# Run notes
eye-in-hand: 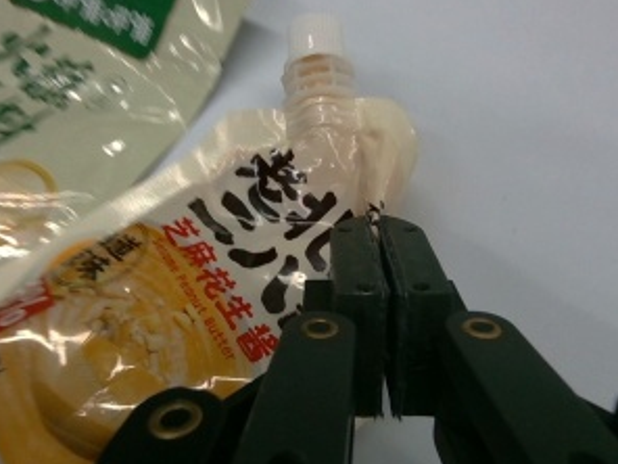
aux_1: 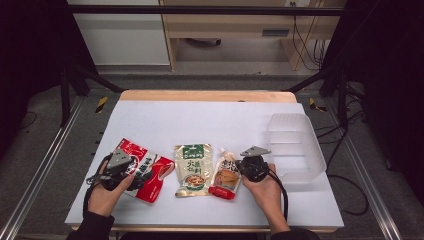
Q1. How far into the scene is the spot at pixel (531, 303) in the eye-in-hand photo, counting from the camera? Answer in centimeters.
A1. 12.4

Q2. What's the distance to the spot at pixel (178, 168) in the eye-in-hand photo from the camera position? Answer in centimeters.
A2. 13.6

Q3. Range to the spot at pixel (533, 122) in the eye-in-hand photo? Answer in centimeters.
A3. 15.4

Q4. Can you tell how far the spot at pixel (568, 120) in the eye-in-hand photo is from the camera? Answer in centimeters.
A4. 15.3

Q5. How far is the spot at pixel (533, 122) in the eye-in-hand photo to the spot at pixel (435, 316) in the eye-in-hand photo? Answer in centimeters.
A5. 11.1

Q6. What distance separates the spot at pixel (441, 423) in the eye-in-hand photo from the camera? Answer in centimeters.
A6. 7.5

